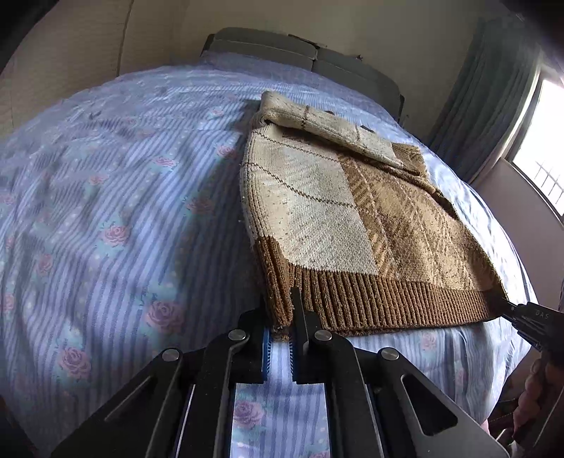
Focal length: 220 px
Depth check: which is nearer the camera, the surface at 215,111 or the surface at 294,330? the surface at 294,330
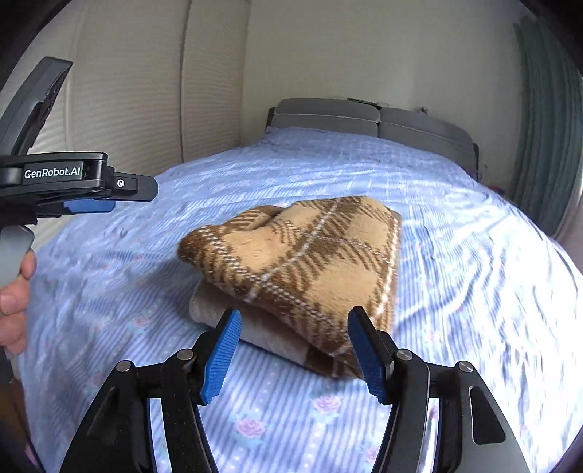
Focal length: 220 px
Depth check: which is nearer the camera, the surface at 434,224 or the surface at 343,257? the surface at 343,257
